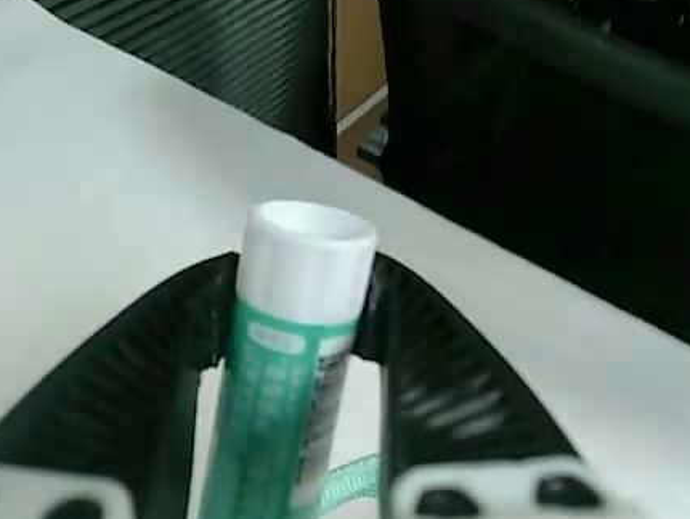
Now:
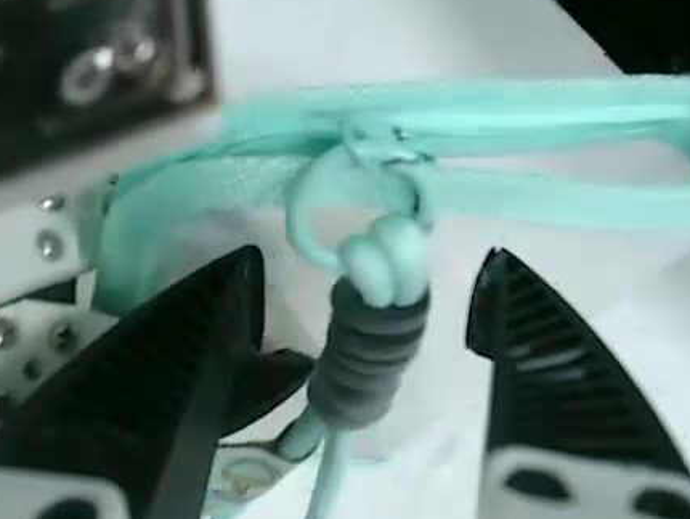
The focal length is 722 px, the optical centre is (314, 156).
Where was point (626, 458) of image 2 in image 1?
on the gripper
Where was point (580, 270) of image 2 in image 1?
hidden
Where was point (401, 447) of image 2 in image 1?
out of view
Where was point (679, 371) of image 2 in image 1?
hidden
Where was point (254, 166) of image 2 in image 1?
out of view
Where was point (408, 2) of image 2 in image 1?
[228, 223]
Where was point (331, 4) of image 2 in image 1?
[159, 255]
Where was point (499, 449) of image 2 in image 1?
on the gripper
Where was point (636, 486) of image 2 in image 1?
on the gripper
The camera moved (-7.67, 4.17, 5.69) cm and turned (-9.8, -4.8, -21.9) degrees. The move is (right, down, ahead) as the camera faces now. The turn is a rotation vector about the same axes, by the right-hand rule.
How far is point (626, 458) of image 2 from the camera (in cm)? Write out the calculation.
Same point in image 1: it moves with the camera, so can't triangulate
Depth: about 8.2 cm
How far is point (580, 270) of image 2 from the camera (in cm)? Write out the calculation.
Same point in image 1: hidden, so can't triangulate
Depth: about 38.4 cm
